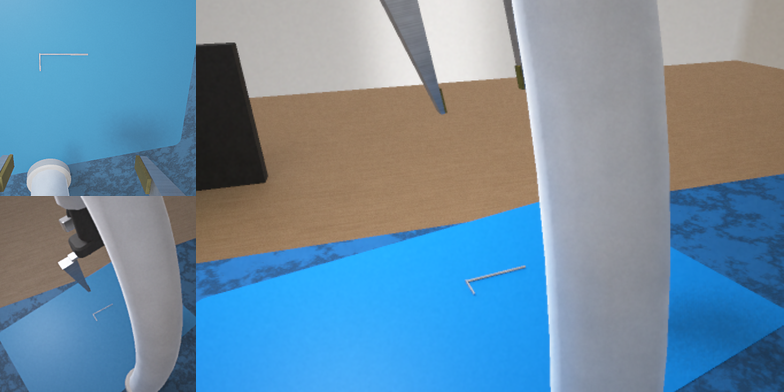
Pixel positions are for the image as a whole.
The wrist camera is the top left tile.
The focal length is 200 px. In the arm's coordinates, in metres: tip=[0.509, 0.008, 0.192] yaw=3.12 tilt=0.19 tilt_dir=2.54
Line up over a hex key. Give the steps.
Hex key: pixel (58, 54)
Going straight down, the gripper lands at: (52, 67)
Error right in the picture ≈ 0.009 m
Error up in the picture ≈ 0.022 m
Picture right, in the arm's axes = (cos(yaw), sin(yaw)) = (cos(3.12), sin(3.12)) = (-1.000, 0.022)
Picture up, in the arm's axes = (-sin(yaw), cos(yaw)) = (-0.022, -1.000)
Move = error right × picture right + error up × picture up = 0.009 × (-1.000, 0.022) + 0.022 × (-0.022, -1.000) = (-0.009, -0.022) m
Target = tip + move = (0.509, 0.008) + (-0.009, -0.022) = (0.500, -0.014) m
Length of the move = √((-0.009)² + (-0.022)²) = 0.024 m
Lined up to begin with (within 0.02 m)? 0.024 ≥ 0.02, so no
